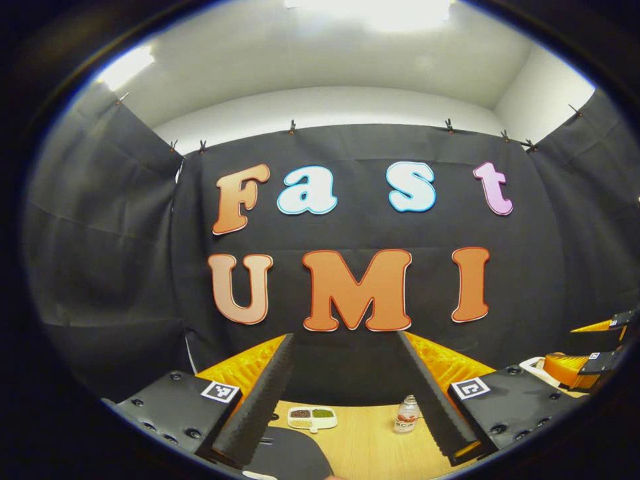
Question: Find the depth of point 429,257.
Answer: Roughly 610 mm from the viewpoint.

Question: Please report the distance between the lens and point 268,191.
Answer: I'd estimate 868 mm.

Question: distance camera point 247,145
Answer: Depth: 987 mm.

